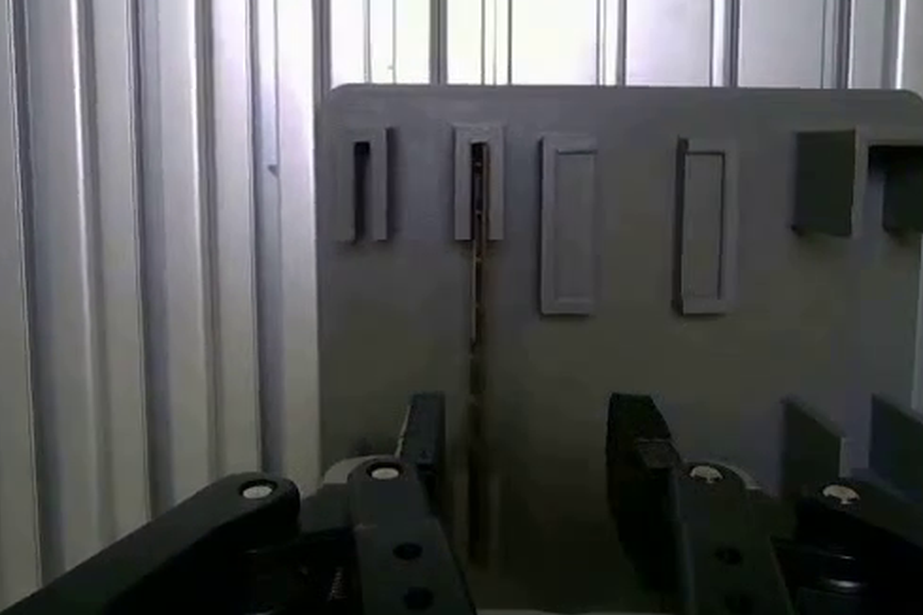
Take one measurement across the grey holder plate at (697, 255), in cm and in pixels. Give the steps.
True span ≈ 20.5 cm
Opposite edges: (321, 348), (912, 348)
Span in pixels = 912 - 321 = 591 px
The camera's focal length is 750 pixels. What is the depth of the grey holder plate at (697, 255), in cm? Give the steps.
Distance from the camera = focal length * true span / span in pixels = 750 * 20.5 / 591 = 26.0 cm
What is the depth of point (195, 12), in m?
0.25
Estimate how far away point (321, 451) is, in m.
0.26
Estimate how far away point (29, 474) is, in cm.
26.1
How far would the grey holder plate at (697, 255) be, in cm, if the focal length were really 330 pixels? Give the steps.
Distance from the camera = focal length * true span / span in pixels = 330 * 20.5 / 591 = 11.4 cm
